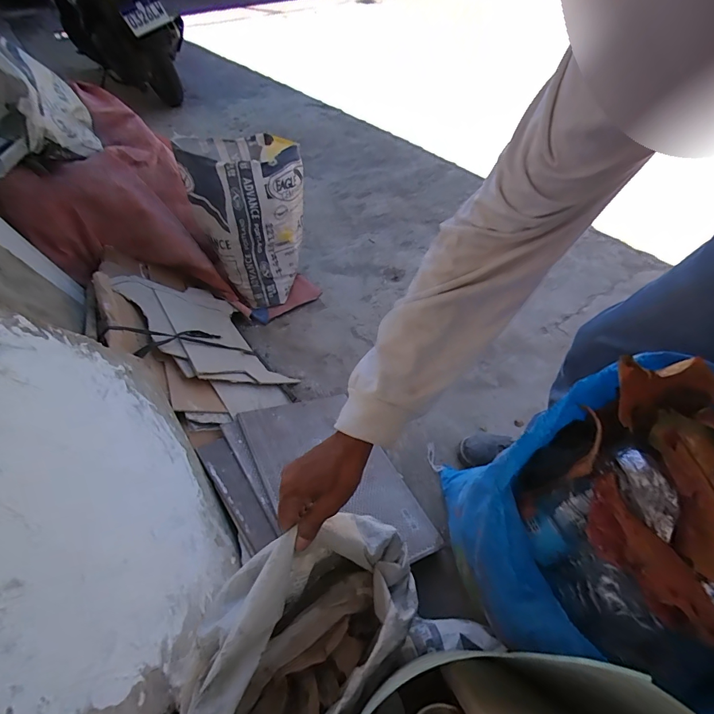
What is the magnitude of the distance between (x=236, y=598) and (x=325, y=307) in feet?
3.37

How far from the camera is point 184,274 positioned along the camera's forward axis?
4.251 feet

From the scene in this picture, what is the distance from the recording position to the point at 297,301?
4.450 feet

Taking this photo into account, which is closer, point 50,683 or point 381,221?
point 50,683

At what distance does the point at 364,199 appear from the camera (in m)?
1.84

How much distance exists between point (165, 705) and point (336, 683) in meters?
0.18

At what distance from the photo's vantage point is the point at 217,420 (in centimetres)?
89.7

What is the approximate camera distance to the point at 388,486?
2.920ft

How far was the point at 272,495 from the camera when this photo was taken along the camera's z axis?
776 mm

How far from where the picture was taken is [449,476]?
2.963ft

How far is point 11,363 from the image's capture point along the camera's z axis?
519 mm

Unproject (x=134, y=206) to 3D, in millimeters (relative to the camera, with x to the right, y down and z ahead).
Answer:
(-653, -440, 1155)

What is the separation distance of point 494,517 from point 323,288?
1.14 metres

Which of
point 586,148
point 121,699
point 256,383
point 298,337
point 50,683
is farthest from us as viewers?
point 298,337

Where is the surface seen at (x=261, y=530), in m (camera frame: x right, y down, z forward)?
(-0.174, 0.316, 0.716)

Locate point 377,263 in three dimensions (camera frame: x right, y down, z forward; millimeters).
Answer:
(78, -357, 1506)

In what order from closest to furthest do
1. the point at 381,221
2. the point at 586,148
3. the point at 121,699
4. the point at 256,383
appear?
1. the point at 586,148
2. the point at 121,699
3. the point at 256,383
4. the point at 381,221

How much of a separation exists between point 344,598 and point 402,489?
39.7cm

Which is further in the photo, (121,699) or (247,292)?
(247,292)

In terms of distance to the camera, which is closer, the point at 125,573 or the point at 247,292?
the point at 125,573

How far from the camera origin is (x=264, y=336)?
1.26 m

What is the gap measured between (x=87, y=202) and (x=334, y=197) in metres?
1.07

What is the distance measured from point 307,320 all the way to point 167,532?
2.699 feet
